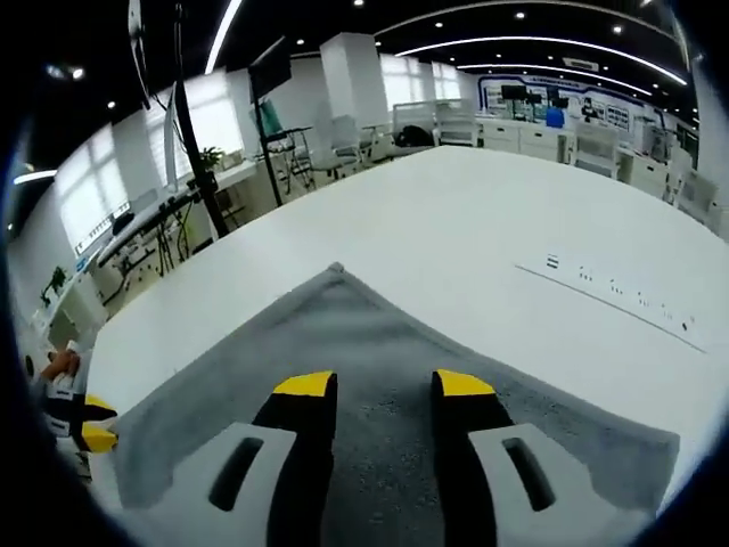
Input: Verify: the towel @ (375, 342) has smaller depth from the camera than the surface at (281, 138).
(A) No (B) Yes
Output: B
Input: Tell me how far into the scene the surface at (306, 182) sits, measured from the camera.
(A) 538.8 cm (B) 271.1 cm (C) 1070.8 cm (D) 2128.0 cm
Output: B
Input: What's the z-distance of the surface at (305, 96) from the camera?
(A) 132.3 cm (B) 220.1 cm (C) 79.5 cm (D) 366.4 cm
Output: D
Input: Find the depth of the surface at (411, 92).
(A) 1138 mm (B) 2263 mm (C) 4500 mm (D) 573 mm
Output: C
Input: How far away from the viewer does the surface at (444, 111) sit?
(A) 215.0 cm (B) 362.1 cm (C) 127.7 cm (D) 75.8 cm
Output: A
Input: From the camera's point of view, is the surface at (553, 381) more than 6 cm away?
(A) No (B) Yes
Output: B
